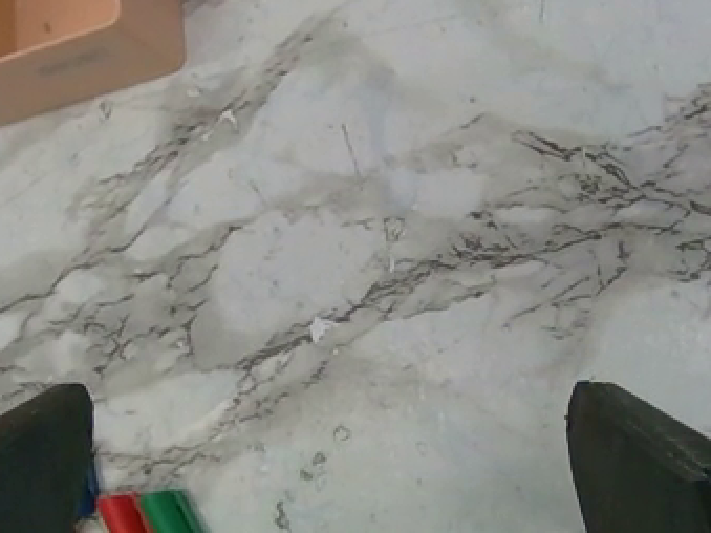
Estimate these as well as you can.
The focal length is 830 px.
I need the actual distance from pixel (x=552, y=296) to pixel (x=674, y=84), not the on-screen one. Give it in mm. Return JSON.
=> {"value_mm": 77}
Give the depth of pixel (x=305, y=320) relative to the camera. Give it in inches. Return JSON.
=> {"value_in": 11.5}
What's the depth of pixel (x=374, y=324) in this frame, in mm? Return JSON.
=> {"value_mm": 282}
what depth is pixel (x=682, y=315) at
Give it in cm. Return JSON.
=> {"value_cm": 24.7}
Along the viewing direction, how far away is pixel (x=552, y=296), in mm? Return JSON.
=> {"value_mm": 262}
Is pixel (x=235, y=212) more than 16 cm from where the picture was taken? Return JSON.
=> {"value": true}
